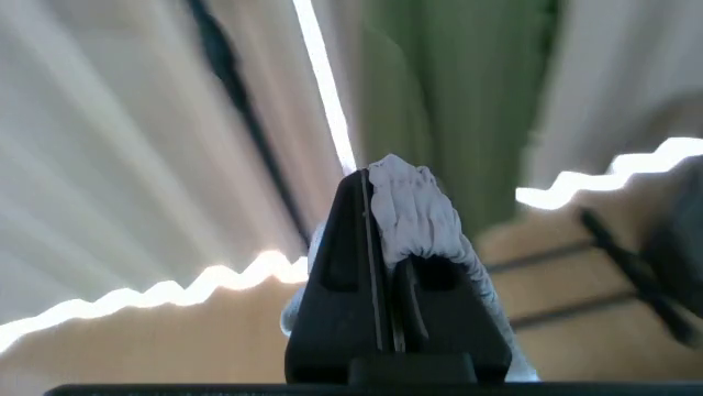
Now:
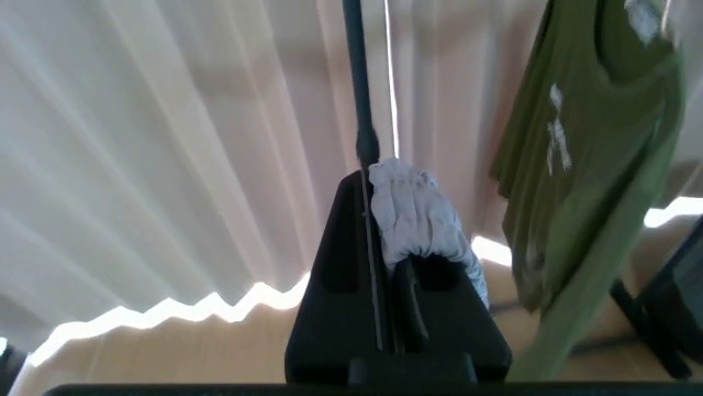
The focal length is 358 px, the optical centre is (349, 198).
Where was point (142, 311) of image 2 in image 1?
[91, 301]
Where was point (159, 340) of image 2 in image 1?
[113, 330]
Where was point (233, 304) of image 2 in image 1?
[186, 287]
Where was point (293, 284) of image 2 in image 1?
[248, 264]
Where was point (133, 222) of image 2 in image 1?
[44, 199]
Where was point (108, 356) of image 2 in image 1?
[59, 351]
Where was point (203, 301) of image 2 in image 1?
[155, 288]
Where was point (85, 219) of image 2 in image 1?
out of view
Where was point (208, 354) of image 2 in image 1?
[161, 342]
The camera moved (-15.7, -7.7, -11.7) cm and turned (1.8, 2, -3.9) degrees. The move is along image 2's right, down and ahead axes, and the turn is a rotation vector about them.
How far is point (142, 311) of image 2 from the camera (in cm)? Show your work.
Match in image 1: (91, 301)
Lens distortion: small
Corrected for the turn = (91, 301) rotated by (-1.8, -2, 3.9) degrees = (62, 297)
Shift in x = 62 − 142 = -80 px
Pixels from centre = 62 − 349 = -287 px
Depth = (focal length × move right − pixels from centre × move ahead) ÷ shift = (358 × (-15.7) − (-287) × (-11.7)) ÷ (-80) = (-5620.6 − 3357.9) ÷ (-80) = -8978.5 ÷ (-80) = 112.2 cm
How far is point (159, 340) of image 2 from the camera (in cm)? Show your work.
Match in image 1: (113, 330)
Lens distortion: small
Corrected for the turn = (113, 330) rotated by (-1.8, -2, 3.9) degrees = (82, 329)
Shift in x = 82 − 159 = -77 px
Pixels from centre = 82 − 349 = -267 px
Depth = (focal length × move right − pixels from centre × move ahead) ÷ shift = (358 × (-15.7) − (-267) × (-11.7)) ÷ (-77) = (-5620.6 − 3123.9) ÷ (-77) = -8744.5 ÷ (-77) = 113.6 cm
